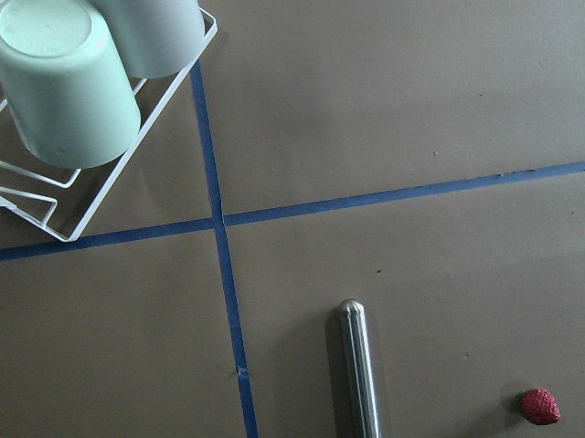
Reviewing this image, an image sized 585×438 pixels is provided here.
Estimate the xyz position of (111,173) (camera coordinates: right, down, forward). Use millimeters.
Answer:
(-154, -40, 360)

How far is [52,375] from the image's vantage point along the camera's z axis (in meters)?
0.354

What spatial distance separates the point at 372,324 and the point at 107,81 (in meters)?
0.286

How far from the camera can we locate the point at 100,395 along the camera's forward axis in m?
0.357

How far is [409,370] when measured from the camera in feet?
1.268

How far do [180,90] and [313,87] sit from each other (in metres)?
0.117

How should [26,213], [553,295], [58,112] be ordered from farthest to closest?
[553,295] > [26,213] > [58,112]

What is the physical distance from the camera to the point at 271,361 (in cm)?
37.3

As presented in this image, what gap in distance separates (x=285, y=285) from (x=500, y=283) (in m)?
0.201

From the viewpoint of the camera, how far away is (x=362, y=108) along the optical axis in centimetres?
38.6

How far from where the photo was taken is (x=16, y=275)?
0.352m

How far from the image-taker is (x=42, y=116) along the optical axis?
0.233 meters

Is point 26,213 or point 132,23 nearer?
point 132,23

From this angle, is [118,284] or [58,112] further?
[118,284]

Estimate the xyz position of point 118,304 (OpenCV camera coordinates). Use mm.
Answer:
(-148, 70, 360)

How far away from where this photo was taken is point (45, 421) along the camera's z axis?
0.352m

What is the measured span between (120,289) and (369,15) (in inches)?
12.97

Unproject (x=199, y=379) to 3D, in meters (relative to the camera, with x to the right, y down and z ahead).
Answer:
(-0.080, 0.136, 0.367)

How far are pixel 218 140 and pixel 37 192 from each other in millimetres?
157

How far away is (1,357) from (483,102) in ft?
1.570

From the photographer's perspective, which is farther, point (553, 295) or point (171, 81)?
point (553, 295)

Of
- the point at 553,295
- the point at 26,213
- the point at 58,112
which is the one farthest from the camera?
the point at 553,295

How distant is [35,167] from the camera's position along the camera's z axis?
0.353 meters
